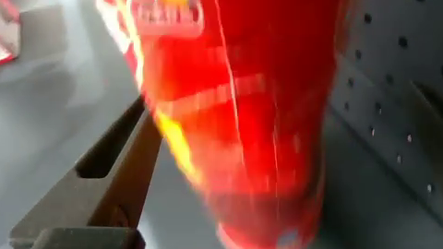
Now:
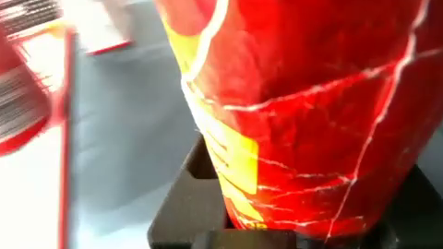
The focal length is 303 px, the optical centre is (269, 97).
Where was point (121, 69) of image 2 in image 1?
[1, 86]
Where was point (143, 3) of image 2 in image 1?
[37, 10]
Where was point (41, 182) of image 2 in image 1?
out of view
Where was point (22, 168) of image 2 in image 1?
out of view
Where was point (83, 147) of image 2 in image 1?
out of view
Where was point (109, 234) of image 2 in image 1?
out of view
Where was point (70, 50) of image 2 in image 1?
out of view
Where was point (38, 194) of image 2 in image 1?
out of view
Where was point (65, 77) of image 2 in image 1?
out of view
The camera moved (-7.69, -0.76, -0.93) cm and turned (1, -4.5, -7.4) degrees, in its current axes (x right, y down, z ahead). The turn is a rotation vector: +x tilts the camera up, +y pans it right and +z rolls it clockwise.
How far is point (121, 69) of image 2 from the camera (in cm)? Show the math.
In image 1: (1, 86)
Lens distortion: small
With the camera's turn undone = (1, 86) rotated by (-1, 4.5, 7.4) degrees = (44, 61)
Parallax in x = 44 - 121 = -77 px
Pixels from centre = 44 - 269 = -225 px
Depth = (focal length * move right - pixels from centre * move ahead) / parallax = (303 * (-7.69) - (-225) * (-0.93)) / (-77) = (-2330.07 - 209.25) / (-77) = -2539.32 / (-77) = 33.0 cm
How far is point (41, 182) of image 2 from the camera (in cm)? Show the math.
In image 1: out of view, so can't triangulate
Estimated depth ≈ 24.4 cm
